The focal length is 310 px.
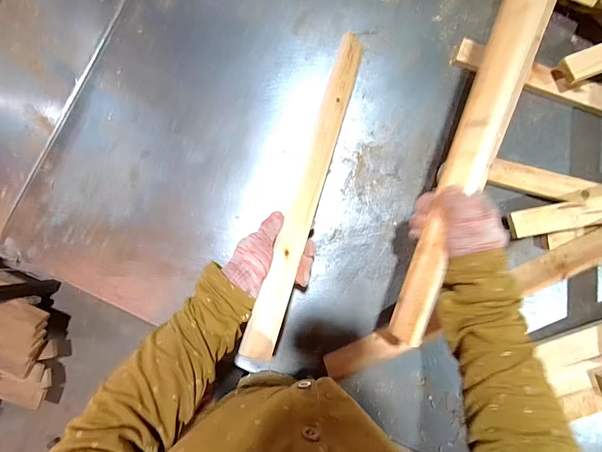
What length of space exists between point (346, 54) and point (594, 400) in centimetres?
65.1

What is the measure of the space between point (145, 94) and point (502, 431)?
2.136 feet

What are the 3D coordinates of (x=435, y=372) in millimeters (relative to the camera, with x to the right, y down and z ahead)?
(214, 233, 491)

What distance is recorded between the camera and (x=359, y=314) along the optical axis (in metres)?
0.499

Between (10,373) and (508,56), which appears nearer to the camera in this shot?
(508,56)

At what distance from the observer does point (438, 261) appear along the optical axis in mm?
355

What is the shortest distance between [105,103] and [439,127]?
56.1cm

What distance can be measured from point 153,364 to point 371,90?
0.504 metres

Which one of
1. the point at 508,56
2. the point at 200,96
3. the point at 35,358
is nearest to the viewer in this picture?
the point at 508,56

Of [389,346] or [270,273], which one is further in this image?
[389,346]

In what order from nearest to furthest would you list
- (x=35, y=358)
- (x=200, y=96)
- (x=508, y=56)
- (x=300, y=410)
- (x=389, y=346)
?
(x=300, y=410), (x=508, y=56), (x=389, y=346), (x=200, y=96), (x=35, y=358)

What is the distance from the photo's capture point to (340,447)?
0.697 feet

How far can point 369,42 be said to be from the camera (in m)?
0.523

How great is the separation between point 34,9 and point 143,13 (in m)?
0.180

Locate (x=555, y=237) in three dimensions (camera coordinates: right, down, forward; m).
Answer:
(0.408, 0.018, 0.495)

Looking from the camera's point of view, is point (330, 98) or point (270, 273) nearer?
point (270, 273)

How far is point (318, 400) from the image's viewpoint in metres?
0.261

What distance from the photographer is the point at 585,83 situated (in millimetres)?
509

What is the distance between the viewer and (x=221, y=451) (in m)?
0.190

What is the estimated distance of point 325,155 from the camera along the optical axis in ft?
1.488

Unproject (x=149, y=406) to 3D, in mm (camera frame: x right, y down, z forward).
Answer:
(-142, 170, 290)

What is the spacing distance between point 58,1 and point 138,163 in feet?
0.998

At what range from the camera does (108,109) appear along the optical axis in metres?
0.515
